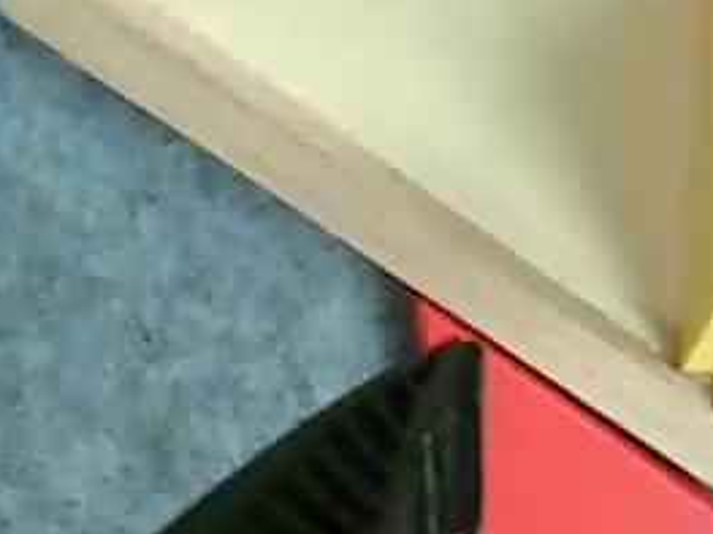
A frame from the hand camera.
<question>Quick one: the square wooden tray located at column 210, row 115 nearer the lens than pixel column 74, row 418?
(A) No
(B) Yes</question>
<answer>(B) Yes</answer>
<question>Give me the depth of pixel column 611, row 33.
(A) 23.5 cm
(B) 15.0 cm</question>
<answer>(B) 15.0 cm</answer>
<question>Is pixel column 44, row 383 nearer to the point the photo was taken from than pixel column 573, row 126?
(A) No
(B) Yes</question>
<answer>(A) No</answer>
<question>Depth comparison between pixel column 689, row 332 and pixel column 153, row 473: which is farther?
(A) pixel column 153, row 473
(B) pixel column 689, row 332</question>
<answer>(A) pixel column 153, row 473</answer>
